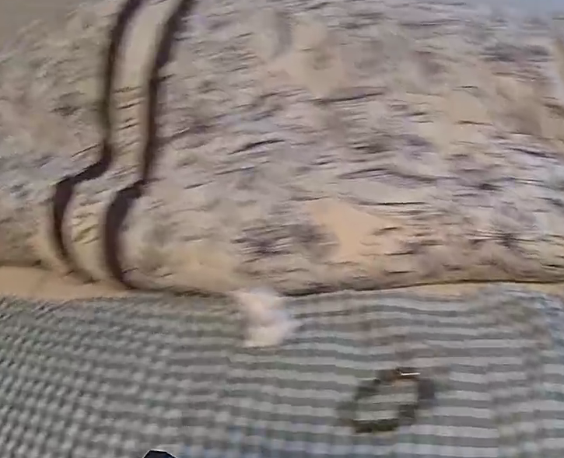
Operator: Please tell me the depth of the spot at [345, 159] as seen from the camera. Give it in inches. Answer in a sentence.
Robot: The spot at [345, 159] sits about 24.4 inches away.
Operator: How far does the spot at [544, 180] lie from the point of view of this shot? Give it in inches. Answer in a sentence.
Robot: It's roughly 20.5 inches from the lens.
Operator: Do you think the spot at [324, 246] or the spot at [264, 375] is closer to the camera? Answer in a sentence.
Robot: The spot at [264, 375] is the nearer one.
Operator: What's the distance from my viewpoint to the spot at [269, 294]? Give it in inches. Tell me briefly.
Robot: Depth: 19.0 inches.
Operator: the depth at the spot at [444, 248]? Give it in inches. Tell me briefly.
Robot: Estimated at 19.8 inches.
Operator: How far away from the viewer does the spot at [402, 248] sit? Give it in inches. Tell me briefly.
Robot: Roughly 20.2 inches from the viewpoint.
